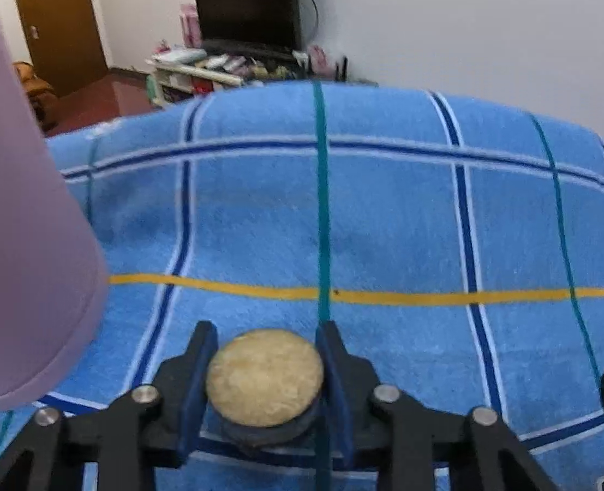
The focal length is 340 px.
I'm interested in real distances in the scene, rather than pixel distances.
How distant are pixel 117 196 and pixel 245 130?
0.092 metres

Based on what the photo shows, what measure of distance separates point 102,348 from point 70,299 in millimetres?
29

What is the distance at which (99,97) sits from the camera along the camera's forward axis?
107.97 inches

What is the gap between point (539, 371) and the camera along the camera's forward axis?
12.8cm

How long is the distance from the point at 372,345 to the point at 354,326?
1.3 centimetres

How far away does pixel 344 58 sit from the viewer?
124.5 cm

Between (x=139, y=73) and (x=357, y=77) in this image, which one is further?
(x=139, y=73)

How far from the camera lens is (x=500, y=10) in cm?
79.6

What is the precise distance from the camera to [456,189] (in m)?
0.171

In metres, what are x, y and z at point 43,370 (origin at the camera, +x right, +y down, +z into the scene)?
(-0.117, 0.058, 0.112)

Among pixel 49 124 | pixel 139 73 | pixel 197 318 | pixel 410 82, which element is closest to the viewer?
pixel 197 318

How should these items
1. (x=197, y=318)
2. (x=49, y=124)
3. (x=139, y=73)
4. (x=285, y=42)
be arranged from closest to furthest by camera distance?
(x=197, y=318) < (x=285, y=42) < (x=49, y=124) < (x=139, y=73)

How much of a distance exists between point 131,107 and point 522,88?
280.8 centimetres

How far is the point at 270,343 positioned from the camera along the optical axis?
0.104m

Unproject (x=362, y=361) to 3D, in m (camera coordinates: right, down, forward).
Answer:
(0.019, 0.035, 0.097)

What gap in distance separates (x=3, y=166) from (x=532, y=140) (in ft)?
0.937

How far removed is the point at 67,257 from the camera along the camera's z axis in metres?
0.127

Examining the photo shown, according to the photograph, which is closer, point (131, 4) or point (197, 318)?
point (197, 318)

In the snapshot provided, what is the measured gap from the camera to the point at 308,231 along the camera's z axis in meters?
0.171

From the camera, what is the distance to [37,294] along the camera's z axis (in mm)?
106

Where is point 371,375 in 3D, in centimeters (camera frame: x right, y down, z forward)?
(2.1, 3.7, 9.1)

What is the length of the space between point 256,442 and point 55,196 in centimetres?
13.4

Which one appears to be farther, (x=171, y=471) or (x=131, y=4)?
(x=131, y=4)
